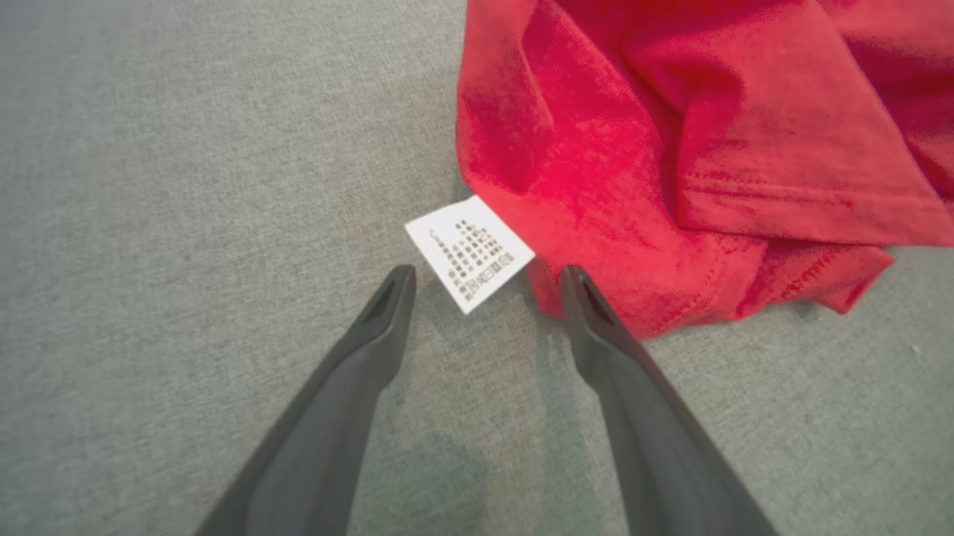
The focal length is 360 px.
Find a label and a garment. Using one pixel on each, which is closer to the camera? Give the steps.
Label: at (469, 252), depth ≈ 9.7 cm
Garment: at (671, 149), depth ≈ 12.4 cm
Comparison: 9.7 < 12.4
Answer: label
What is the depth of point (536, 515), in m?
0.102
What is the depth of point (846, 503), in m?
0.116
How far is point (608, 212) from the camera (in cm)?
12.1
